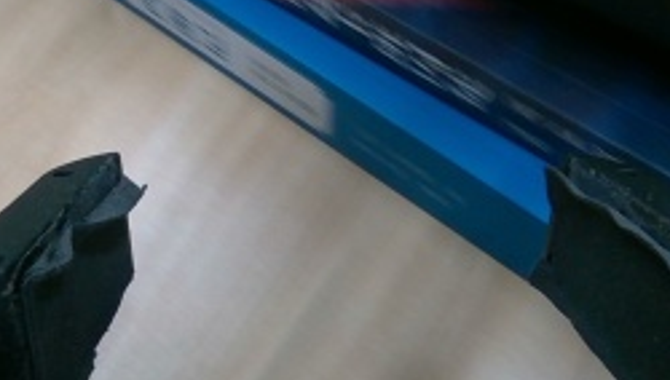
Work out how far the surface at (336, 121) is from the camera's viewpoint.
It's about 0.152 m away.
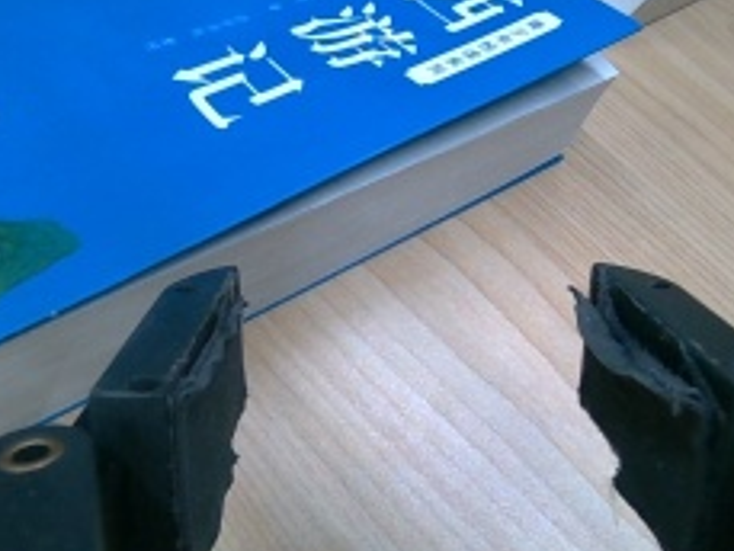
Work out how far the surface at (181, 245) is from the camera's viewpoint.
It's about 0.127 m away.
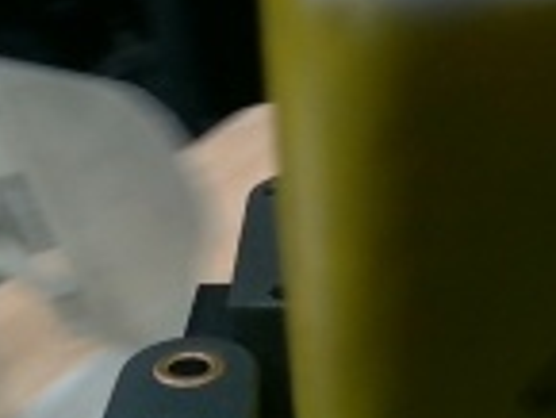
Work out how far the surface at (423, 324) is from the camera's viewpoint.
It's about 0.036 m away.
